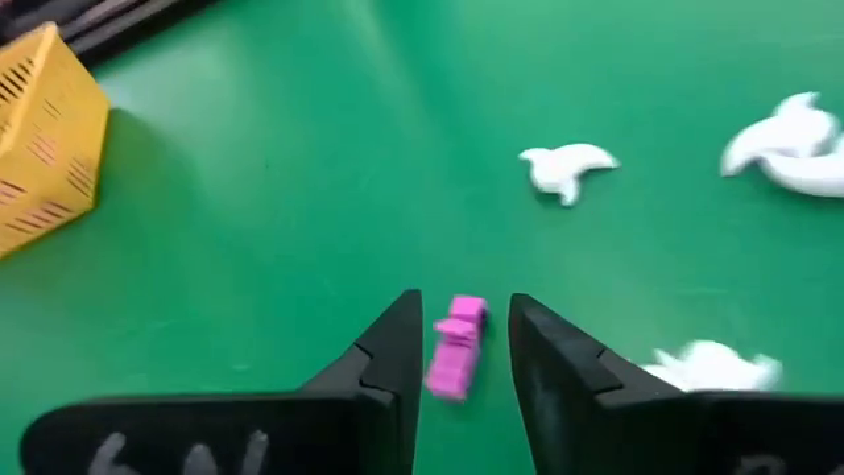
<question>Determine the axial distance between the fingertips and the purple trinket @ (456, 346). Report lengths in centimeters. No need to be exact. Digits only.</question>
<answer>2</answer>
